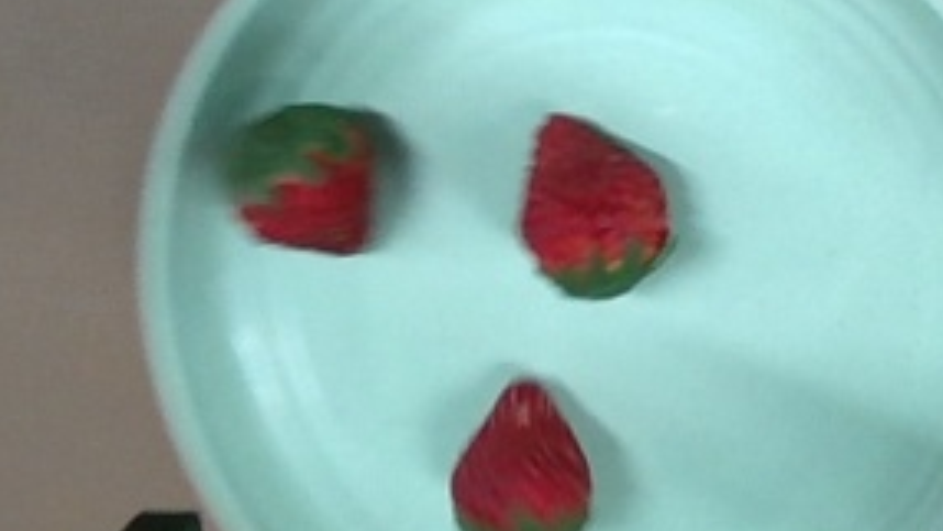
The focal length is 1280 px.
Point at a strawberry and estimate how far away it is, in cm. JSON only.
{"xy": [525, 486], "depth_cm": 28.3}
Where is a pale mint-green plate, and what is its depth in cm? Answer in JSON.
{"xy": [845, 371], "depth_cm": 27.4}
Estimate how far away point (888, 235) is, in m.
0.267
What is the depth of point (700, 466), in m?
0.284
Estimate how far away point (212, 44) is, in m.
0.267
